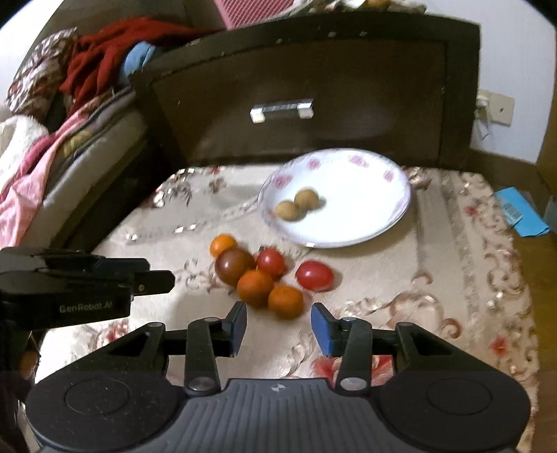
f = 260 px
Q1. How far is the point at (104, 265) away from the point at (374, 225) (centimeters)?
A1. About 27 cm.

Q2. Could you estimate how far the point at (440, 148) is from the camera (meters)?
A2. About 0.30 m.

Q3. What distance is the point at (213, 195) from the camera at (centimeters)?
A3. About 39 cm.

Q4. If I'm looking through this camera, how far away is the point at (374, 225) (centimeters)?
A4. About 27 cm.

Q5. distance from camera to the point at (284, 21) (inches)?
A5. About 9 in.

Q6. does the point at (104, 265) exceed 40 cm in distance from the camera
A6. No.

